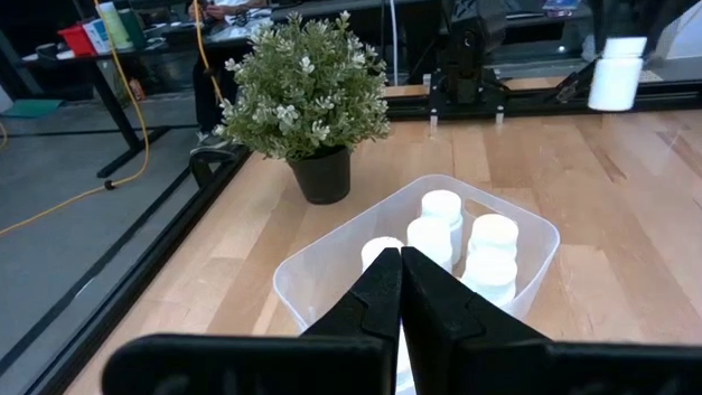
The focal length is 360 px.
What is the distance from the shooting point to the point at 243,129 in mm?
398

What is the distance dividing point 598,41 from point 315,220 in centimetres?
37.2

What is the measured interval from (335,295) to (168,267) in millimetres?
208

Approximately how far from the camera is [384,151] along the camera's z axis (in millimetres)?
568

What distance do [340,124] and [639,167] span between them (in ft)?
1.264

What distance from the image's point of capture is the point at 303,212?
471 millimetres

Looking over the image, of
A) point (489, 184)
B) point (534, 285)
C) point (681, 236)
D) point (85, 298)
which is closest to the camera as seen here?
point (534, 285)

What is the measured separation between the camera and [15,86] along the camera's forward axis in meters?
3.562

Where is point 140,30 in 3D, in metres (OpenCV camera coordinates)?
(-1.093, -0.866, 1.885)

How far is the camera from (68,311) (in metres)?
1.474

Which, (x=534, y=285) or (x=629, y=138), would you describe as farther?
(x=629, y=138)

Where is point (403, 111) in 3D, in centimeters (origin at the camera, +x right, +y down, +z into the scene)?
(9.3, -15.2, 64.0)

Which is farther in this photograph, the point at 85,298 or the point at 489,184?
the point at 85,298

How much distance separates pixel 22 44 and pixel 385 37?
13.354 feet

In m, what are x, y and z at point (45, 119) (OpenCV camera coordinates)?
(-2.973, -0.761, 3.526)

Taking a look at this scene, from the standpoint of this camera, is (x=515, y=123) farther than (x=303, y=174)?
Yes

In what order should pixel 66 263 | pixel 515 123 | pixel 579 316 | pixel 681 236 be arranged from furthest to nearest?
pixel 66 263
pixel 515 123
pixel 681 236
pixel 579 316

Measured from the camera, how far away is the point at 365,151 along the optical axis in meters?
0.576

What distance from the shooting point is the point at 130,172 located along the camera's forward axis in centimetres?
239.5

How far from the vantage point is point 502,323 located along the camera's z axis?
61 mm

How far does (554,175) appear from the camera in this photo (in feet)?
1.513

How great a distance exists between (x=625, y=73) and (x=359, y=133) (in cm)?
28.2

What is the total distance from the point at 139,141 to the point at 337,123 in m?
2.841
